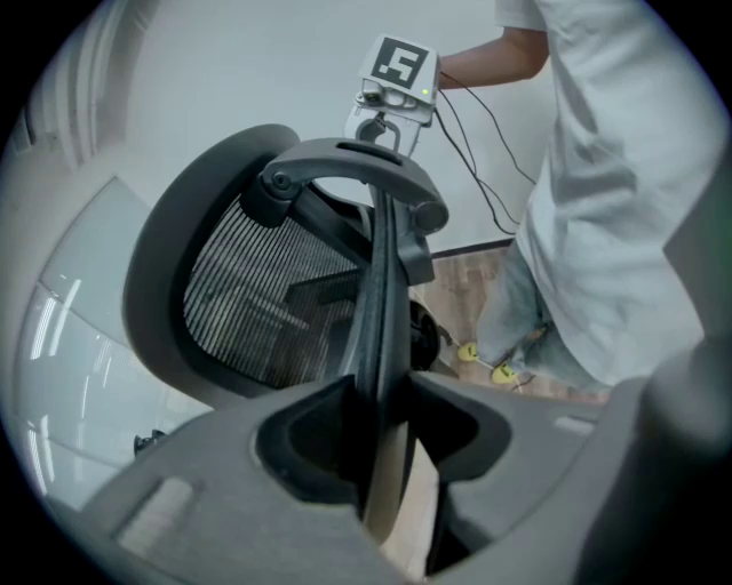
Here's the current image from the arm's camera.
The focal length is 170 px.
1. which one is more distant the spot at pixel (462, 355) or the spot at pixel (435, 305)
spot at pixel (435, 305)
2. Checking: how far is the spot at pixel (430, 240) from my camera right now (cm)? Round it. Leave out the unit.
121
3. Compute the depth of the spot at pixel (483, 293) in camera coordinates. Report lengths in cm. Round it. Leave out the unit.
99
